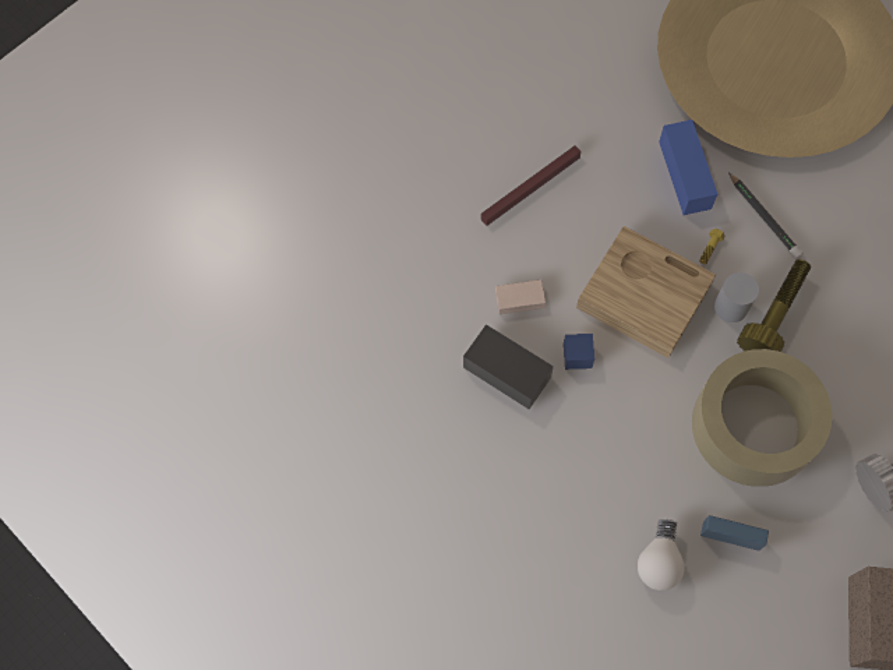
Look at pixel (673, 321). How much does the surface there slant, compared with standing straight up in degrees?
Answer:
90
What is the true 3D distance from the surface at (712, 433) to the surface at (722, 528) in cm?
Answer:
7.9
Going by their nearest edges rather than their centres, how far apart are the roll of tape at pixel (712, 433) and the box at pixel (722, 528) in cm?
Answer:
4.1
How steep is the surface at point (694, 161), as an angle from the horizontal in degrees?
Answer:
0
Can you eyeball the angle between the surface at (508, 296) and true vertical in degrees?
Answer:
90
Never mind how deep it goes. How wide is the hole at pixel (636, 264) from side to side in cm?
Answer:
2.8
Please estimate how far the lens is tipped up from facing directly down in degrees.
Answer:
21
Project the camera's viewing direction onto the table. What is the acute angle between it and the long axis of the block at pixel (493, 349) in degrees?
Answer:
52
